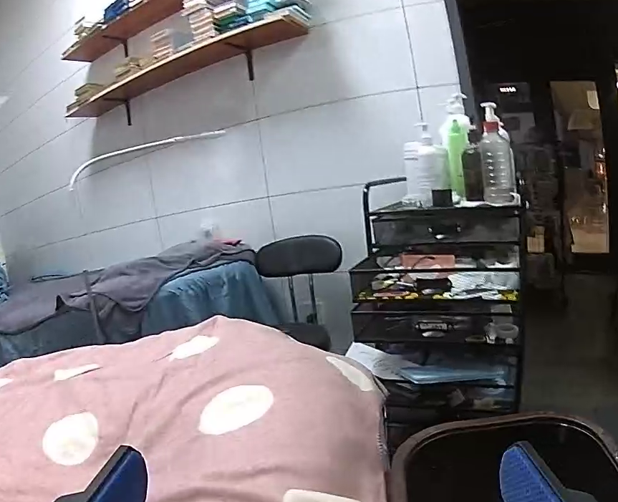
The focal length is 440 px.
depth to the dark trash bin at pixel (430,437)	0.38 m
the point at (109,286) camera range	1.14 m
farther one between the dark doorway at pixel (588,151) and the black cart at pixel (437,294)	the dark doorway
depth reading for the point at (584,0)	2.99 m
